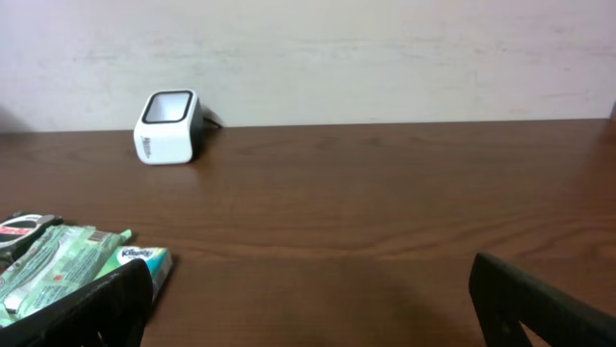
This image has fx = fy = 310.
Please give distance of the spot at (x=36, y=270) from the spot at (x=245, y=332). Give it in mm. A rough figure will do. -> 194 mm
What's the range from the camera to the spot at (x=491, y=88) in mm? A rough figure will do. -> 550 mm
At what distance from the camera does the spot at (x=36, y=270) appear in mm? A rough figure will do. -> 272 mm
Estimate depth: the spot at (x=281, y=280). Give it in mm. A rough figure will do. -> 296 mm
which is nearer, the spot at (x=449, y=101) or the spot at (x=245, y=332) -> the spot at (x=245, y=332)
